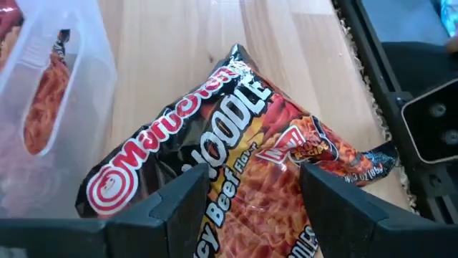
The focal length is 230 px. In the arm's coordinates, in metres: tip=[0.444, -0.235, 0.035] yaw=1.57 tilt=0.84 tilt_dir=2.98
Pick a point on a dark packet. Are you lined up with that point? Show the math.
Dark packet: at (236, 143)
Going straight down, the gripper lands at: (252, 172)
Offset right in the picture ≈ -0.009 m
Offset up in the picture ≈ 0.012 m
Picture right, in the arm's axes = (cos(yaw), sin(yaw)) = (cos(1.57), sin(1.57)) = (0.001, 1.000)
Picture up, in the arm's axes = (-sin(yaw), cos(yaw)) = (-1.000, 0.001)
Move = offset right · picture right + offset up · picture up = -0.009 · (0.001, 1.000) + 0.012 · (-1.000, 0.001) = (-0.012, -0.009) m
Goal = tip + move = (0.444, -0.235) + (-0.012, -0.009) = (0.432, -0.244) m
Length of the move = √((-0.012)² + (-0.009)²) = 0.015 m
Lined up (within 0.02 m)? 0.015 < 0.02, so yes
